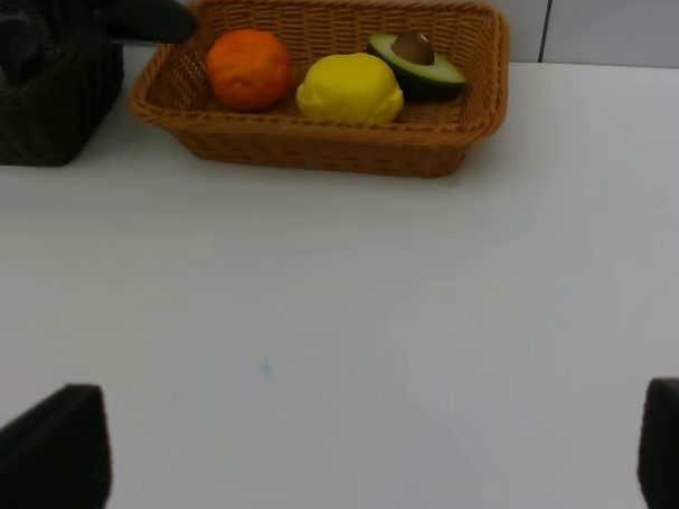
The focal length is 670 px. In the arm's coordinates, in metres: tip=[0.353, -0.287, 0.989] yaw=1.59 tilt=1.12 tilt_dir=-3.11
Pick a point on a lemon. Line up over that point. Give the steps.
Lemon: at (347, 86)
Going straight down, the gripper lands: below the image
Gap right in the image ≈ -0.015 m
Gap up in the image ≈ 0.389 m
Image right, in the arm's axes = (cos(yaw), sin(yaw)) = (cos(1.59), sin(1.59)) = (-0.019, 1.000)
Image up, in the arm's axes = (-sin(yaw), cos(yaw)) = (-1.000, -0.019)
Move = gap right × image right + gap up × image up = -0.015 × (-0.019, 1.000) + 0.389 × (-1.000, -0.019) = (-0.389, -0.022) m
Target = tip + move = (0.353, -0.287) + (-0.389, -0.022) = (-0.036, -0.309) m
Length of the move = √((-0.389)² + (-0.022)²) = 0.390 m
Lined up before moving (within 0.02 m)? 0.390 ≥ 0.02, so no
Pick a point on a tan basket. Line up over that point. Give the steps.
Tan basket: at (428, 140)
Going straight down, the gripper lands: below the image
Gap right in the image ≈ 0.045 m
Gap up in the image ≈ 0.324 m
Image right, in the arm's axes = (cos(yaw), sin(yaw)) = (cos(1.59), sin(1.59)) = (-0.019, 1.000)
Image up, in the arm's axes = (-sin(yaw), cos(yaw)) = (-1.000, -0.019)
Move = gap right × image right + gap up × image up = 0.045 × (-0.019, 1.000) + 0.324 × (-1.000, -0.019) = (-0.325, 0.039) m
Target = tip + move = (0.353, -0.287) + (-0.325, 0.039) = (0.028, -0.248) m
Length of the move = √((-0.325)² + 0.039²) = 0.327 m
Lined up before moving (within 0.02 m)? 0.327 ≥ 0.02, so no
